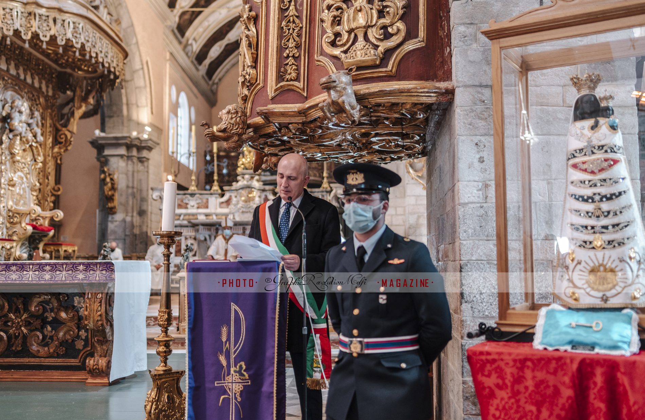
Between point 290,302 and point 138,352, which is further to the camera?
point 138,352

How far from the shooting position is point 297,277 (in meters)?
3.07

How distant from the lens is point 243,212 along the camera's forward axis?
12336 millimetres

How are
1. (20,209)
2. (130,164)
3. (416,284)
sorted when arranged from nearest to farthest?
1. (416,284)
2. (20,209)
3. (130,164)

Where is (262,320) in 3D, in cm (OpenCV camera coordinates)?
(-33, 60, 304)

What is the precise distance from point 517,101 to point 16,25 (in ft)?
26.5

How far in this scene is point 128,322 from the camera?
5555 mm

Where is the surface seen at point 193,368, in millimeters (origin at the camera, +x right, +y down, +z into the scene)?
(-714, 873, 3084)

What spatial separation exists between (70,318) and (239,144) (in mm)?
2950

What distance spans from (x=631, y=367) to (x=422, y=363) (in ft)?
2.37

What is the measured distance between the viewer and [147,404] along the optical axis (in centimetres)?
343

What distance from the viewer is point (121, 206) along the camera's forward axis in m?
14.1

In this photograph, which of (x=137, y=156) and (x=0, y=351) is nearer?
(x=0, y=351)

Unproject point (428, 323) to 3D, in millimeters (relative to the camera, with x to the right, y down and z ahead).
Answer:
(409, 436, 2146)

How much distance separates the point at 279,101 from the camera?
141 inches

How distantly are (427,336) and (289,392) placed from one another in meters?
3.01

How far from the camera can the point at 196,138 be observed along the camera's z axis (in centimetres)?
2236

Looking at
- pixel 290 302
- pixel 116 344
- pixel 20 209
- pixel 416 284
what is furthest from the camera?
pixel 20 209

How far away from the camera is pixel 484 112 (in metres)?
2.81

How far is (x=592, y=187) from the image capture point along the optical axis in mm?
2168

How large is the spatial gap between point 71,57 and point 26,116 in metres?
1.25

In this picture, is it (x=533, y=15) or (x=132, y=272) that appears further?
(x=132, y=272)

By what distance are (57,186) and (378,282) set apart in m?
9.96
